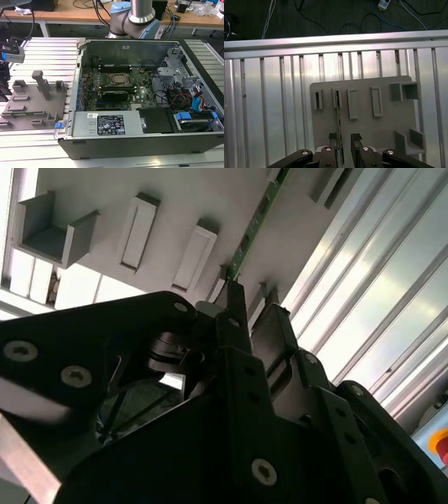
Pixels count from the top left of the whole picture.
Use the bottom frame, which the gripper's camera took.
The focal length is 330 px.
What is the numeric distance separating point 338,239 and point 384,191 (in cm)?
4.6

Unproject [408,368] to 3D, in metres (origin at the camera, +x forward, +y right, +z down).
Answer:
(0.317, 0.179, 0.031)

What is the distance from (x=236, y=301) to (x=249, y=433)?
7.2cm

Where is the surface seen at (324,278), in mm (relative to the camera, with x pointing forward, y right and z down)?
(275, 84, -48)

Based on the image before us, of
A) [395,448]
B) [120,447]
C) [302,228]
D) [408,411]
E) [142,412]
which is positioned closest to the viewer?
[120,447]

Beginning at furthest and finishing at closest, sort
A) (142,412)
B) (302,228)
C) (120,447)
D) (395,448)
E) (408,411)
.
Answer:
(142,412) > (408,411) > (302,228) > (395,448) > (120,447)

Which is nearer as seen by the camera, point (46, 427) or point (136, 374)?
point (46, 427)

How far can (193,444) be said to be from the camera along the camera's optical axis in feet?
0.236

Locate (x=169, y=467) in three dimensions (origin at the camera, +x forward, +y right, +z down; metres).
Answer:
(0.065, -0.011, 0.026)

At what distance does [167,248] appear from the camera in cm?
25.8

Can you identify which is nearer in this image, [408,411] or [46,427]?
[46,427]

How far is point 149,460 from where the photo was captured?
64 mm

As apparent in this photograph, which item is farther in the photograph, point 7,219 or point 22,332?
point 7,219

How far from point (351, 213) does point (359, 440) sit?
0.209 meters

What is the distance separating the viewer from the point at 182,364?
0.109 meters

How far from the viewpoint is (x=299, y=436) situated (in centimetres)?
8.6

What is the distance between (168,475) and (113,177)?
22.9cm

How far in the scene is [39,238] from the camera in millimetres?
239

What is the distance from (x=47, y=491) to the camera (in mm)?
63

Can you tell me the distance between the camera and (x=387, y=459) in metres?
0.098

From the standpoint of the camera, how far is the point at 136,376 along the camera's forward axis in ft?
0.334

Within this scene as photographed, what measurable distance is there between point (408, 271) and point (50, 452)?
0.283m

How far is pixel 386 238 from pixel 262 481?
0.249m
